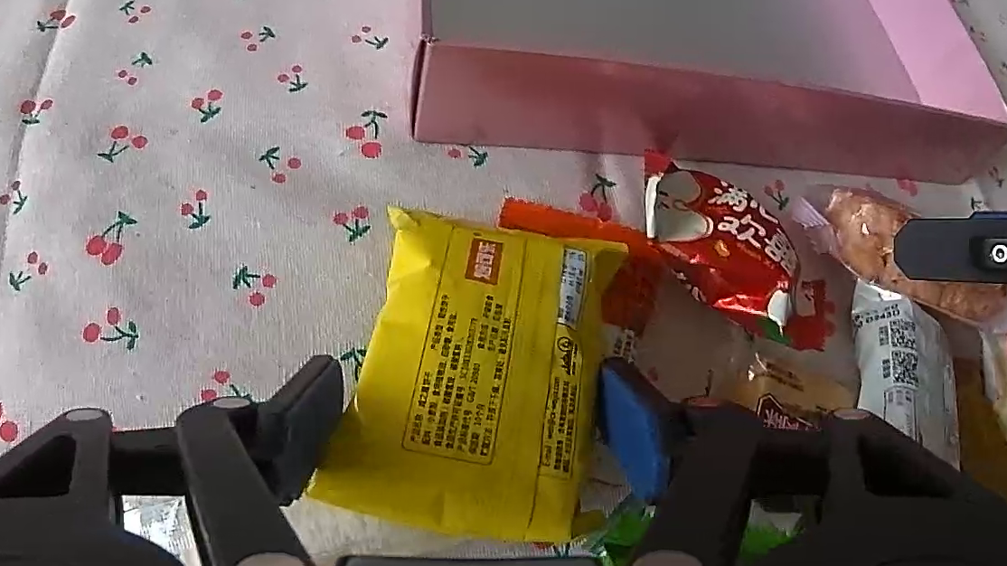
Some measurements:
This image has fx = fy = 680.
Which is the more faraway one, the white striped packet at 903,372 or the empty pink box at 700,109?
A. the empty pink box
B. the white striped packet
A. the empty pink box
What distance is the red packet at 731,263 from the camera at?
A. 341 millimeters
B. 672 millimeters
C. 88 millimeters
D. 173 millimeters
D. 173 millimeters
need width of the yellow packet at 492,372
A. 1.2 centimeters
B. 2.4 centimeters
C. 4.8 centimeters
C. 4.8 centimeters
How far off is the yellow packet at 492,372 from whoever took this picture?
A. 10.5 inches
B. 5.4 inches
B. 5.4 inches
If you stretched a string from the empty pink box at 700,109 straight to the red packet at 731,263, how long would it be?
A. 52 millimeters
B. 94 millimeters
A. 52 millimeters
